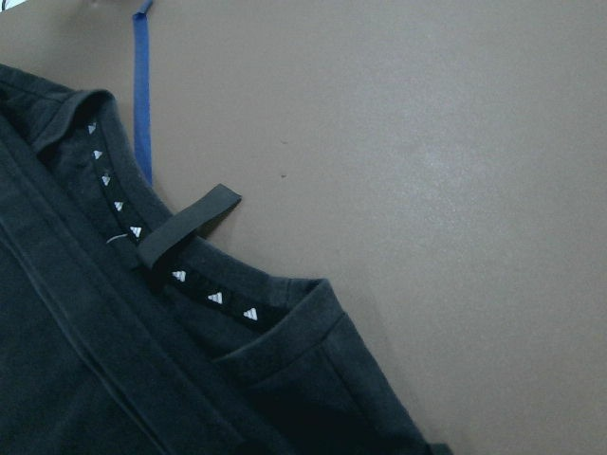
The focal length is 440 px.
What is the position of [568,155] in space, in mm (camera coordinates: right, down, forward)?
(122, -33, 203)

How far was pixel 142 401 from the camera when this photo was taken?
17.0 cm

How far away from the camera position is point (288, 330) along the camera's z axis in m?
0.176

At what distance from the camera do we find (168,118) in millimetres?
256

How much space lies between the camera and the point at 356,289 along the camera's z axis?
18.9 cm

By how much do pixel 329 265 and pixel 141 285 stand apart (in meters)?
0.086

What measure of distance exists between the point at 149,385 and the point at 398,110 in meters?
0.176

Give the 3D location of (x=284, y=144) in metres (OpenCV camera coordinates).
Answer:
(-0.011, -0.043, 0.233)

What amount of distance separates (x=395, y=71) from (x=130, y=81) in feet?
0.535

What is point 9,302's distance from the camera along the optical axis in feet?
0.683

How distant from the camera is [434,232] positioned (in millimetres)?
196

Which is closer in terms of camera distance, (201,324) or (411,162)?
(201,324)

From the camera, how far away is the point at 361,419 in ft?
0.529

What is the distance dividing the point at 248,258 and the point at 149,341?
0.182ft

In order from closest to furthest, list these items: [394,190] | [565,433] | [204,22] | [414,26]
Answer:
[565,433] → [394,190] → [414,26] → [204,22]

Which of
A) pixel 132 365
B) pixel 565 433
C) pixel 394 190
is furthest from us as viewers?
pixel 394 190

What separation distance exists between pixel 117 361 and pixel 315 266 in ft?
0.299

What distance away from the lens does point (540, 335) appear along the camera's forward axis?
0.169 m

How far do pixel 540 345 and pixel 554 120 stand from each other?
0.366 ft

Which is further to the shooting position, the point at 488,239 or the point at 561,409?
the point at 488,239

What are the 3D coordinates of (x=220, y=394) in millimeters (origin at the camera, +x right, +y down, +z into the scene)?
(-33, 66, 171)

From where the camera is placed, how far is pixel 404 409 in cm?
16.0

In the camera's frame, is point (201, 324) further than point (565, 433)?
Yes
